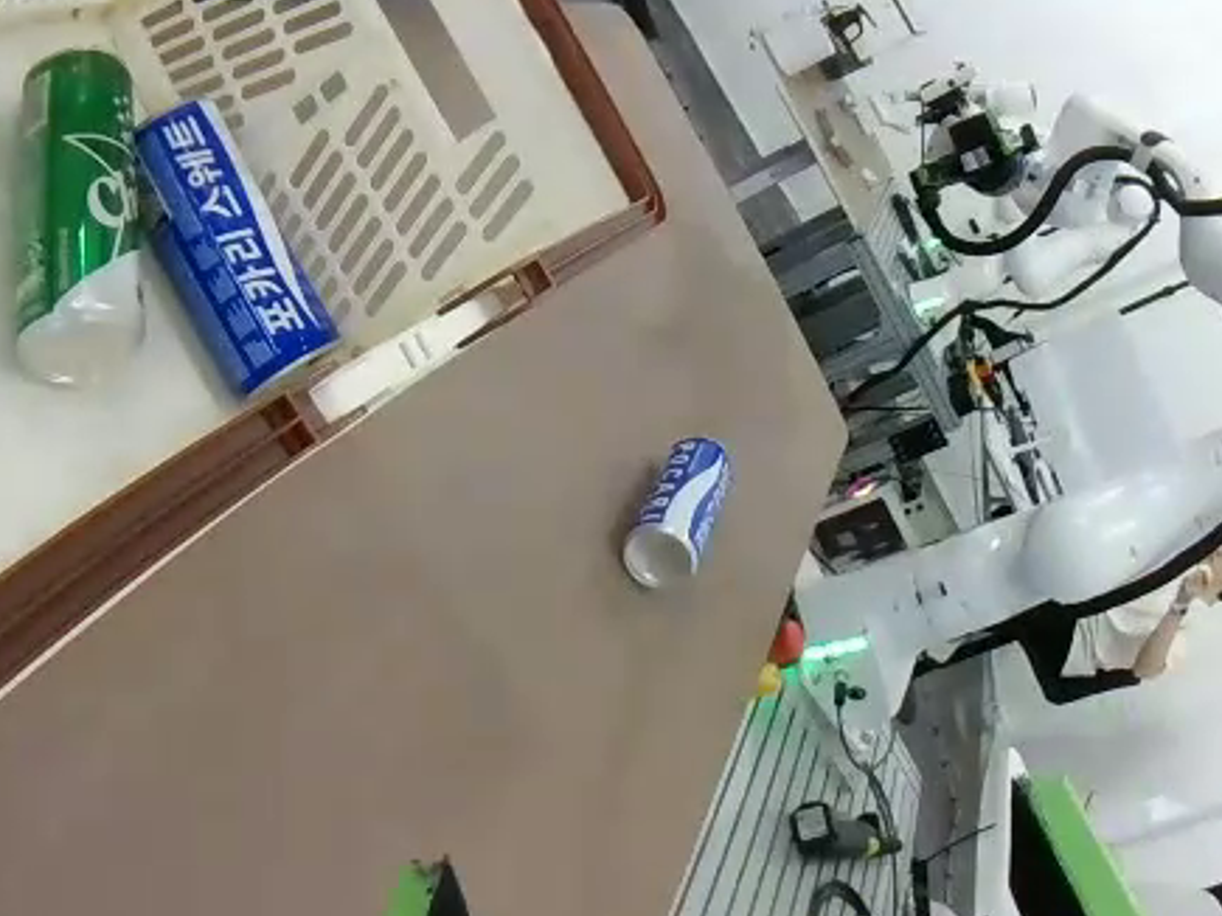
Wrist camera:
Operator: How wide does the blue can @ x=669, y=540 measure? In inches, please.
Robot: 1.9 in
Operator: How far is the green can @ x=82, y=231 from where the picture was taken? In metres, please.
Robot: 0.310 m
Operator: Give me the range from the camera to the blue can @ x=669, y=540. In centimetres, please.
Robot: 65.9 cm
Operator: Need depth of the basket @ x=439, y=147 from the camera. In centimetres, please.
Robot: 39.4 cm
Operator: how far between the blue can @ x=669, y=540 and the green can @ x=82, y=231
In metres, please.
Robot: 0.418 m
